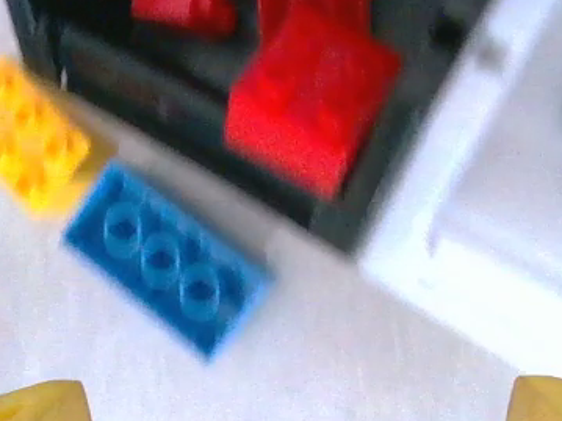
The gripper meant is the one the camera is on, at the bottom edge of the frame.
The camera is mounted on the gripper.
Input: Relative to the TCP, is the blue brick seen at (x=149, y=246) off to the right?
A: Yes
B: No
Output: B
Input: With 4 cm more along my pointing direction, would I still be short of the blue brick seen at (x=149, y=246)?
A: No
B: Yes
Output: B
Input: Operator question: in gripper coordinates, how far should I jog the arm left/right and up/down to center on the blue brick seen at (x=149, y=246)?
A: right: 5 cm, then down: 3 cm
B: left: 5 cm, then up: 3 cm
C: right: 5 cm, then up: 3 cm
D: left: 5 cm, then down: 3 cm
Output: D
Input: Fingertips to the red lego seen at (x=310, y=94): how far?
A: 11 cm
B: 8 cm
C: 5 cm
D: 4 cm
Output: B
